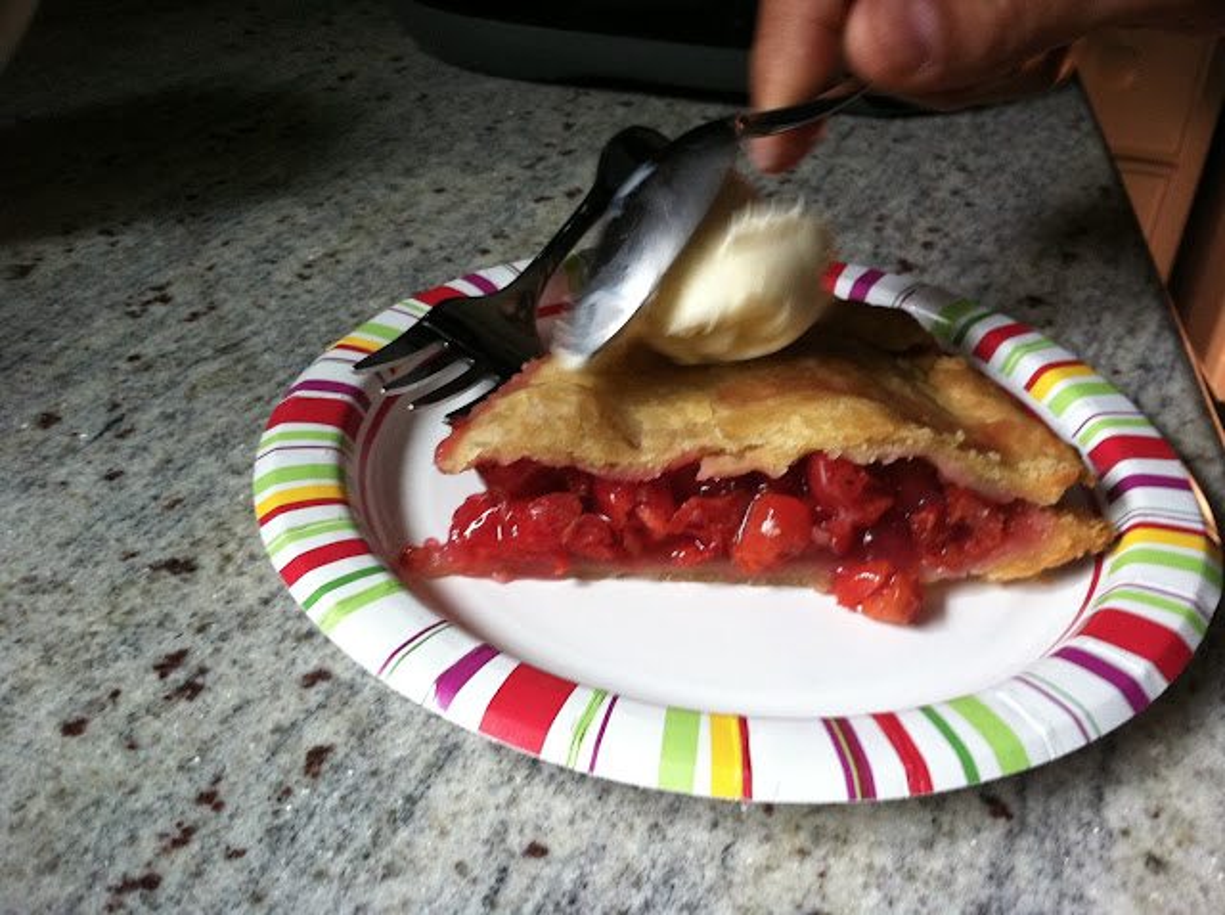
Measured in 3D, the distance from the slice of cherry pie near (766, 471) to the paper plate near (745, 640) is 0.03m.
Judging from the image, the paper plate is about 0.17m long.
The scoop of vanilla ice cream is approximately 0.04m in width.
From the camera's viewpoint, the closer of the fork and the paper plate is the paper plate.
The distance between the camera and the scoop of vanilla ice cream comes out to 0.32m.
